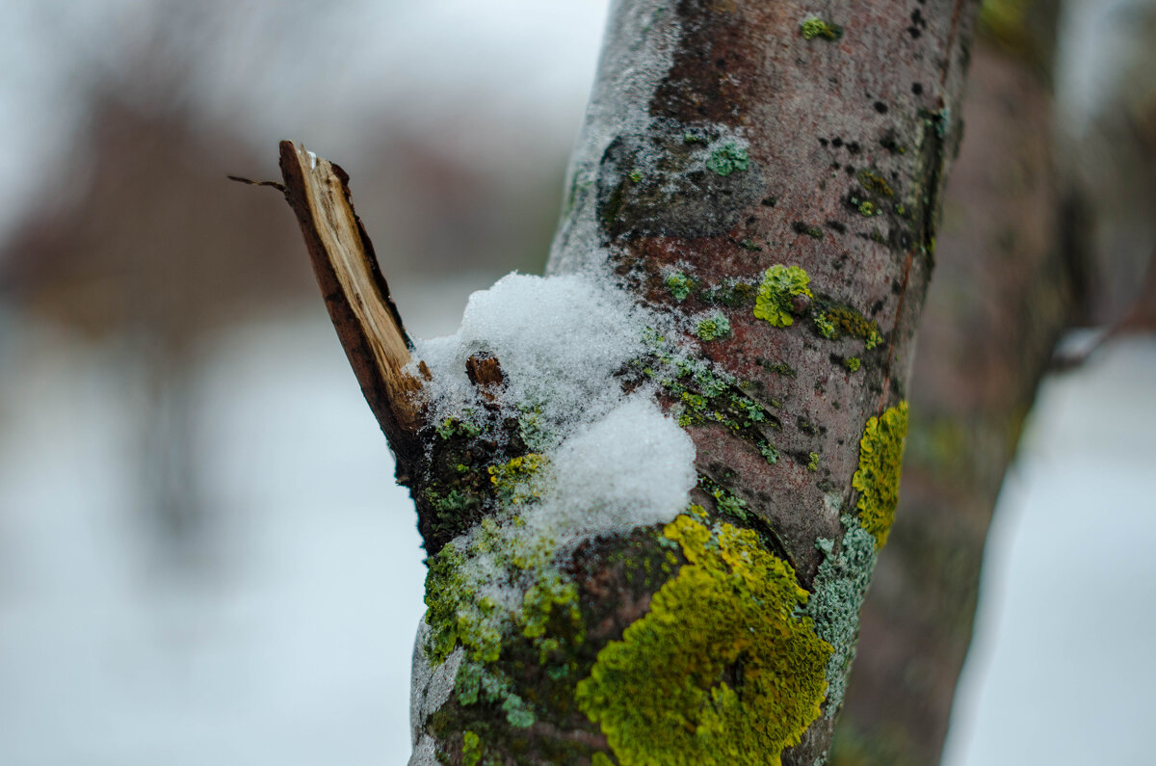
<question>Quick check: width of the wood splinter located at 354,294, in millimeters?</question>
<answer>14 millimeters.</answer>
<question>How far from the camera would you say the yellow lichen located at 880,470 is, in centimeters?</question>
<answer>19.8 centimeters.</answer>
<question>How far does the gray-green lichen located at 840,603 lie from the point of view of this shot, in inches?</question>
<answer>7.3 inches.</answer>
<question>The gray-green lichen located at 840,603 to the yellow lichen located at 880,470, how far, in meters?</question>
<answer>0.035 meters.</answer>
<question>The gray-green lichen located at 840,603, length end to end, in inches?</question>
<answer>1.8 inches.</answer>
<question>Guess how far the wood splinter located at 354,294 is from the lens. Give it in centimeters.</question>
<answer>18.8 centimeters.</answer>
